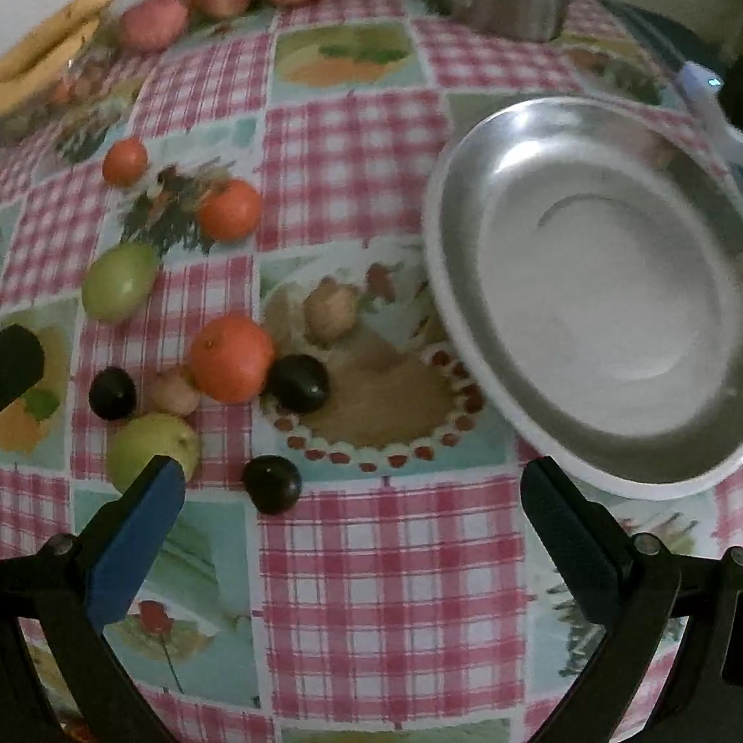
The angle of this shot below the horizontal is 78°.
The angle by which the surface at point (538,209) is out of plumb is 87°.
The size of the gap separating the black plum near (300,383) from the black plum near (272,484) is 21 millimetres.
